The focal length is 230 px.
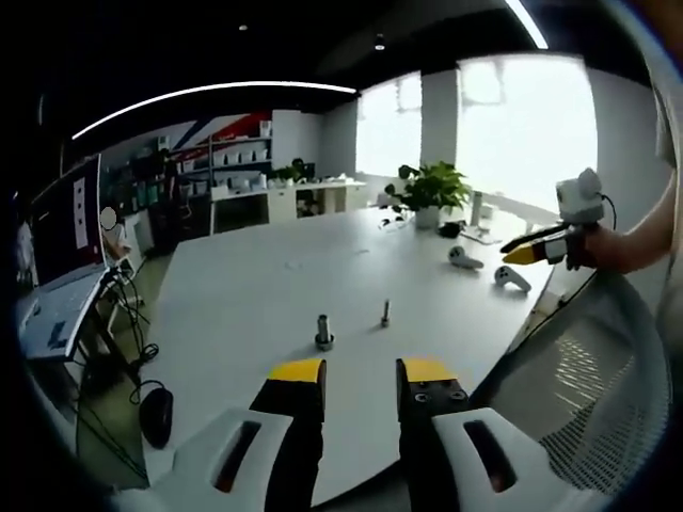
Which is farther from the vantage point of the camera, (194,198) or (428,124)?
(194,198)

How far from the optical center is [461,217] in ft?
4.452

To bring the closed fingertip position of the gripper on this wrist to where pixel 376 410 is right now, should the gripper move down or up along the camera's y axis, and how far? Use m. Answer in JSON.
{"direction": "down", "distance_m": 0.161}

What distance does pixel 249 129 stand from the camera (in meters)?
4.614

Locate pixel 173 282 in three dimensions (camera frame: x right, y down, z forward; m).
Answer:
(-0.604, 0.071, 0.555)

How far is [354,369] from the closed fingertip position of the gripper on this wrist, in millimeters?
250

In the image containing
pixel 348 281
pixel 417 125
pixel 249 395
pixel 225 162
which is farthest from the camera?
pixel 225 162

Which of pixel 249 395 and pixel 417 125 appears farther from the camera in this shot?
pixel 417 125

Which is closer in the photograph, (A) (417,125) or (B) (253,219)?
(A) (417,125)

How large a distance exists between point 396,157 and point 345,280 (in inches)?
141.16

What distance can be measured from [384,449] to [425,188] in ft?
3.349

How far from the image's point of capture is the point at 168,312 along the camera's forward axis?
419mm

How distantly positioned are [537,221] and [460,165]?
121.9 cm

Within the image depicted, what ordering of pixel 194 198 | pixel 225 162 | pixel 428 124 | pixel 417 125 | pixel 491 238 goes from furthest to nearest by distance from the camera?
1. pixel 225 162
2. pixel 194 198
3. pixel 417 125
4. pixel 428 124
5. pixel 491 238

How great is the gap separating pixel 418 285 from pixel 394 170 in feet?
11.691

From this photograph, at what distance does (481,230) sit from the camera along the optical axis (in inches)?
43.64

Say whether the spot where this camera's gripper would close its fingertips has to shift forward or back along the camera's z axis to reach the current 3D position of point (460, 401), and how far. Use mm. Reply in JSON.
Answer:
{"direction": "back", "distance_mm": 56}

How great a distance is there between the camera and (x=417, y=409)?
0.068m

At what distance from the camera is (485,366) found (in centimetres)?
32.6

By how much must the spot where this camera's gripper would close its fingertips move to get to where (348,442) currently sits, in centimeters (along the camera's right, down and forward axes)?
(-1.0, 18.2, 9.6)

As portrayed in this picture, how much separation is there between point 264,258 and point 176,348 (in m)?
0.454

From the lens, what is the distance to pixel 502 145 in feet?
6.506

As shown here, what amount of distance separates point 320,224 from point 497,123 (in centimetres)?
244.4

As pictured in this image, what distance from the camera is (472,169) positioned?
2.420m

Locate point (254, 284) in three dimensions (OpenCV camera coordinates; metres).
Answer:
(-0.288, 0.066, 0.580)

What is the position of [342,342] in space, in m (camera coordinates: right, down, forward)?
(-0.030, 0.152, 0.398)

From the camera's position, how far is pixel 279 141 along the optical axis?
196.83 inches
